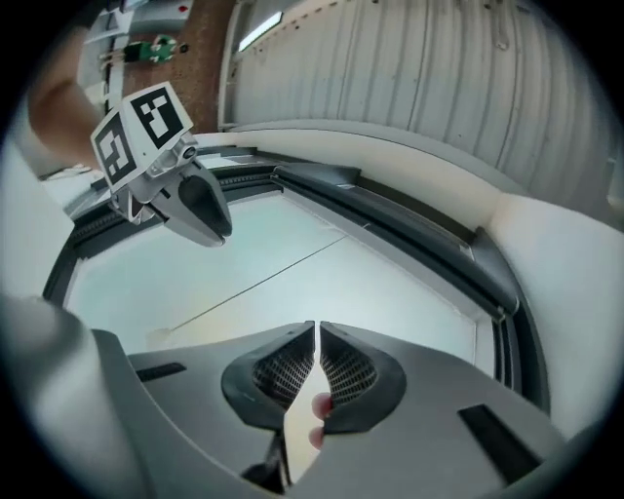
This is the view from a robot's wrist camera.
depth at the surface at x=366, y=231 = 36.7 cm.
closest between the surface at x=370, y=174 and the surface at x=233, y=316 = The surface at x=233, y=316.
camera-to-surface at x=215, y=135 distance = 182.1 cm.
